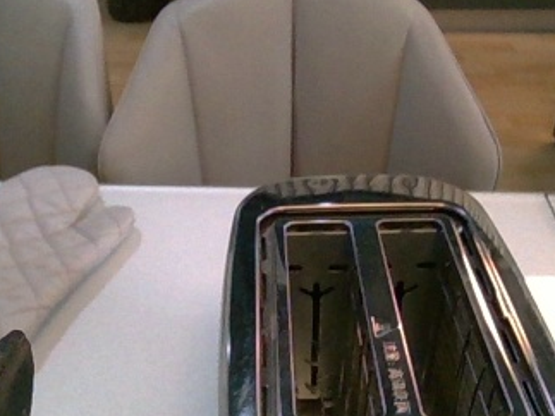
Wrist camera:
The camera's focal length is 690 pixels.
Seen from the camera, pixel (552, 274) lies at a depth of 0.672 m.
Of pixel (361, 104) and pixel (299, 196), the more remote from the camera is pixel (361, 104).
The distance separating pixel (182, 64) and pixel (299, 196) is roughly 0.522 m.
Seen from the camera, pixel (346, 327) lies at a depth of 0.422 m.
